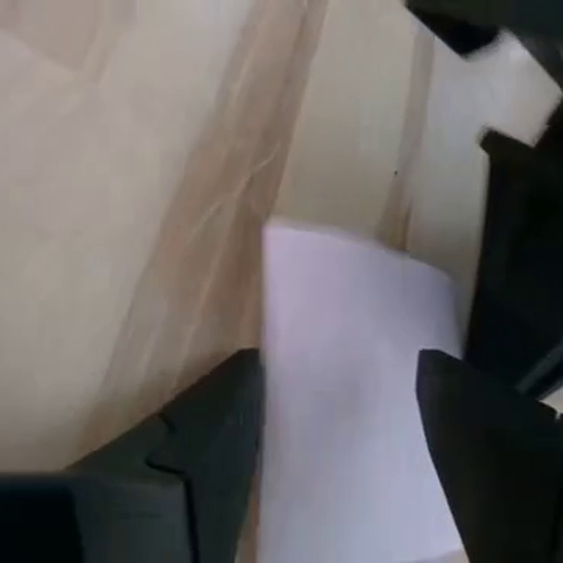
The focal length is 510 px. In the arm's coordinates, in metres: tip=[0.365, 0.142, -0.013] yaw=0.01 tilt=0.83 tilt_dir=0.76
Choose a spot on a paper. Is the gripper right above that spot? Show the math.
Paper: at (358, 304)
Where the gripper would land: (336, 370)
Gap right in the picture ≈ 0.005 m
Gap up in the picture ≈ 0.014 m
Picture right, in the arm's axes = (cos(yaw), sin(yaw)) = (cos(0.01), sin(0.01)) = (1.000, 0.010)
Picture up, in the arm's axes = (-sin(yaw), cos(yaw)) = (-0.010, 1.000)
Move = gap right × picture right + gap up × picture up = 0.005 × (1.000, 0.010) + 0.014 × (-0.010, 1.000) = (0.005, 0.014) m
Goal = tip + move = (0.365, 0.142) + (0.005, 0.014) = (0.370, 0.156) m
Distance to move = √(0.005² + 0.014²) = 0.015 m
Lined up (within 0.02 m)? 0.015 < 0.02, so yes
